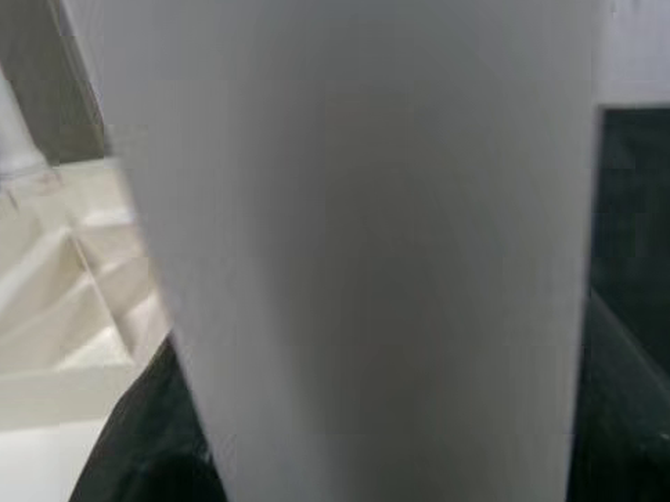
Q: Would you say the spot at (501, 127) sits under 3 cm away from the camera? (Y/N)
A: N.
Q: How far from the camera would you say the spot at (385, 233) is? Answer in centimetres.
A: 5.4 cm.
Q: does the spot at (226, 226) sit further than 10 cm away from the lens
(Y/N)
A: N.
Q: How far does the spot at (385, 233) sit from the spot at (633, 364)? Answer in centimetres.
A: 3.6 cm.
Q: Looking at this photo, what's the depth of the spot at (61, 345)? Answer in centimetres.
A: 32.5 cm.
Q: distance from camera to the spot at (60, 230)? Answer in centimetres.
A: 48.0 cm.
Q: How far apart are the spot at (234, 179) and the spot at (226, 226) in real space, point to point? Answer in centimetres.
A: 0.5 cm.
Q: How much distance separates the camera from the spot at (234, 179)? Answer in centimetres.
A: 5.3 cm.
